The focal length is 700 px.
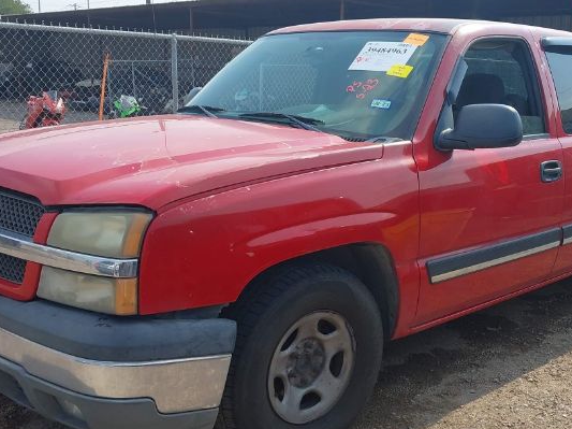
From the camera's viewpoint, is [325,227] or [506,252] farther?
[506,252]

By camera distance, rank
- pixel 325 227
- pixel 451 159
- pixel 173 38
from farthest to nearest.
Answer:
pixel 173 38 > pixel 451 159 > pixel 325 227

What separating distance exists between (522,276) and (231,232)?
205cm

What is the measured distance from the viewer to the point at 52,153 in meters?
2.88

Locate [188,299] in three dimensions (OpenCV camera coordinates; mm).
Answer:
(-337, 294, 2459)

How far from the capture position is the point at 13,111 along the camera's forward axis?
778 inches

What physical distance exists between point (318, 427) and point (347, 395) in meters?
0.20

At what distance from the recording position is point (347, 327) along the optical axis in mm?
2996

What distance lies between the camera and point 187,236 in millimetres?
2417

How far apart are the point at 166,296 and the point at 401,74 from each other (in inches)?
67.1

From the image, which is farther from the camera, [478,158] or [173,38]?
[173,38]

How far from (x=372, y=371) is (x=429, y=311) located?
0.47m

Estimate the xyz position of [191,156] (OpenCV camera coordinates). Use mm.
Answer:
(-367, -226, 2783)

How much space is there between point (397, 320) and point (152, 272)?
1.33 meters

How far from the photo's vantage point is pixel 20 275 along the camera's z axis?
8.70ft

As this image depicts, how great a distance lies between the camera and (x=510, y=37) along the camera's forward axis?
3.93 metres

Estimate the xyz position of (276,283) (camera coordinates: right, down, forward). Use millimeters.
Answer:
(-36, 265, 2712)

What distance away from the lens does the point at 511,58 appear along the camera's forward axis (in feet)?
12.9

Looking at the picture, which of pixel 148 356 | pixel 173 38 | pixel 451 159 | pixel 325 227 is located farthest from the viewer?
pixel 173 38

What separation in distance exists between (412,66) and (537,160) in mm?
908

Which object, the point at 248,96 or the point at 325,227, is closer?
the point at 325,227

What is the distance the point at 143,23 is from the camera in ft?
106

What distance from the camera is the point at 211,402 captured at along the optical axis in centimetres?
253
